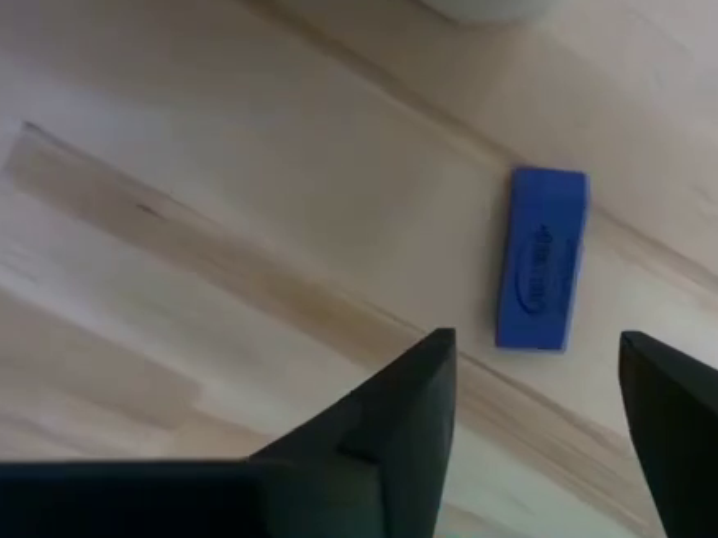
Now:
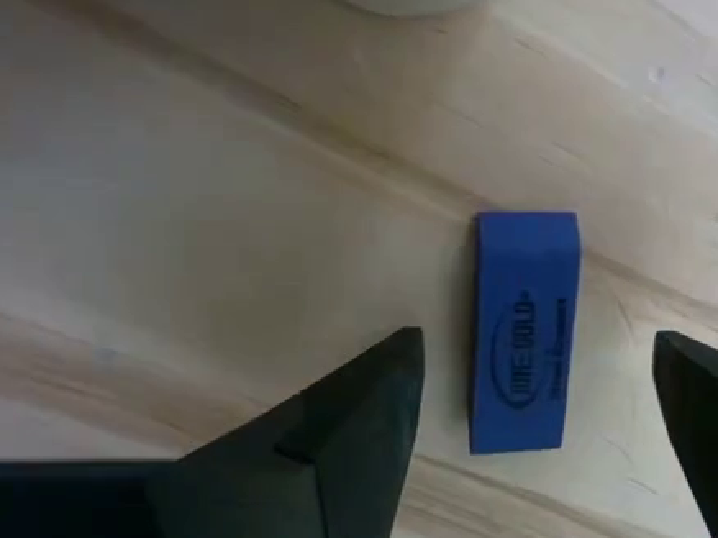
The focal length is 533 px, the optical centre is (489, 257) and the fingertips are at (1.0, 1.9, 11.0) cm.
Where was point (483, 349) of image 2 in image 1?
[510, 264]
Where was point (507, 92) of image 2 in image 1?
[543, 84]
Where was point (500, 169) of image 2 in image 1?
[534, 137]
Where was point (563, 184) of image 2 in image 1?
[579, 153]
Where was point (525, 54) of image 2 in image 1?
[559, 59]
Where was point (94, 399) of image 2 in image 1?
[226, 270]
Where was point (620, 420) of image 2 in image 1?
[611, 340]
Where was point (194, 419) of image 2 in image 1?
[288, 292]
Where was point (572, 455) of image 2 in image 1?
[572, 361]
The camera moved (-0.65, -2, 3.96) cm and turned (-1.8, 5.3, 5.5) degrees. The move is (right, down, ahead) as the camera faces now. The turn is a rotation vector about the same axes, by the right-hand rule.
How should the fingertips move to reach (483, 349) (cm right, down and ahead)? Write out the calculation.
In image 1: (510, 264)
Lens distortion: small
Corrected for the turn = (510, 264) rotated by (1.8, -5.3, -5.5) degrees = (461, 248)
Disparity in y = 248 - 349 = -101 px
Pixels from centre = 248 - 257 = -9 px
Depth = (focal length * move down - pixels from centre * move ahead) / disparity = (533 * (-2) - (-9) * 3.96) / (-101) = (-1066 - (-35.64)) / (-101) = -1030.36 / (-101) = 10.2 cm
Right of the camera = (x - centre x) * depth / focal length = (483 - 489) * 10.2 / 533 = -0.1 cm
Down from the camera = (y - centre y) * depth / focal length = (349 - 257) * 10.2 / 533 = 1.8 cm
Offset = (right, down, depth) - fingertips = (-0.1, 1.8, 10.2) - (1.0, 1.9, 11.0) = (-1.1, -0.1, -0.8) cm
Would closing now pinch that exact spot? yes
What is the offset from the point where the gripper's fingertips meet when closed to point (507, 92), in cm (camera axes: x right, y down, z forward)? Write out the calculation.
In image 1: (543, 84)
Lens distortion: small
Corrected for the turn = (543, 84) rotated by (1.8, -5.3, -5.5) degrees = (476, 64)
Disparity in x = 476 - 507 = -31 px
Pixels from centre = 476 - 489 = -13 px
Depth = (focal length * move right - pixels from centre * move ahead) / disparity = (533 * (-0.65) - (-13) * 3.96) / (-31) = (-346.45 - (-51.48)) / (-31) = -294.97 / (-31) = 9.5 cm
Right of the camera = (x - centre x) * depth / focal length = (507 - 489) * 9.5 / 533 = 0.3 cm
Down from the camera = (y - centre y) * depth / focal length = (92 - 257) * 9.5 / 533 = -2.9 cm
Offset = (right, down, depth) - fingertips = (0.3, -2.9, 9.5) - (1.0, 1.9, 11.0) = (-0.7, -4.8, -1.5) cm
Would closing now pinch that exact spot? no
